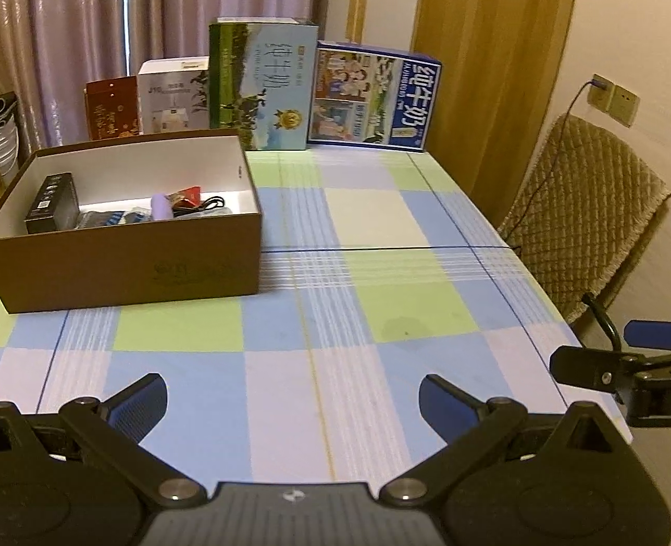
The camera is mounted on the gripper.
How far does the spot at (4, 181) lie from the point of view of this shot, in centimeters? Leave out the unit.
113.0
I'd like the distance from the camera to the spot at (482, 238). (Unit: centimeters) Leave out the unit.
64.0
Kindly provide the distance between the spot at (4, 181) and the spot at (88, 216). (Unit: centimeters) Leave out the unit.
116.9
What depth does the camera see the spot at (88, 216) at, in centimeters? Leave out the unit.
52.3
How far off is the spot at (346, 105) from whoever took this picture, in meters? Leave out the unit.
0.779
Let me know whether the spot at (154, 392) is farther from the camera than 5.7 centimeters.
Yes.
